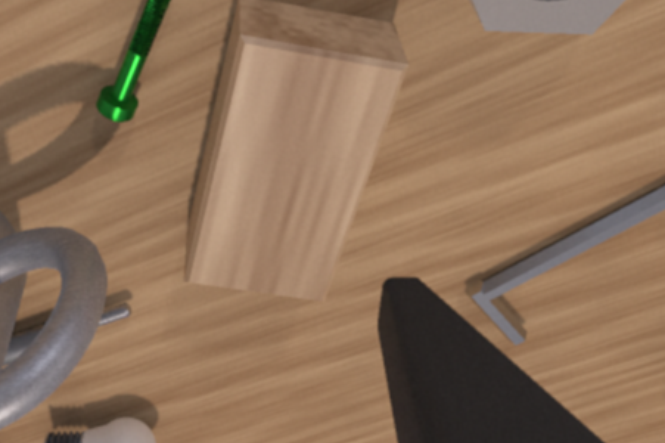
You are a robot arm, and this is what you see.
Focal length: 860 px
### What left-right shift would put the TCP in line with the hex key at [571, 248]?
right 10.3 centimetres

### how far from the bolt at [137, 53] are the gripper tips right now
approximately 9.1 centimetres

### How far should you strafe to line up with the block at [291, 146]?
right 2.6 centimetres

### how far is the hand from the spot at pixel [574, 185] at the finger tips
approximately 15.1 centimetres

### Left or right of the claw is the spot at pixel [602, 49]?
right

